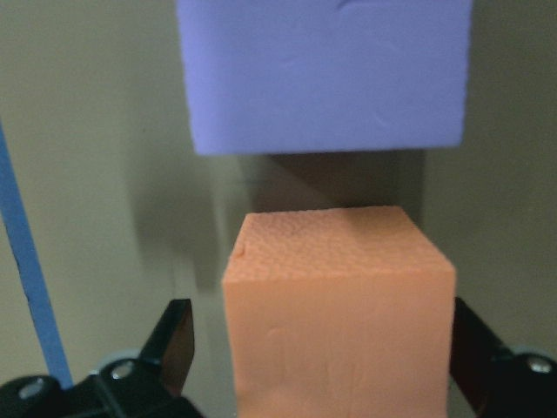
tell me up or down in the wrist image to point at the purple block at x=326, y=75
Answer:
up
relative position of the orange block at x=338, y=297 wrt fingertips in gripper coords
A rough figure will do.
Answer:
0.00 m to the right, 0.03 m up, 0.05 m back
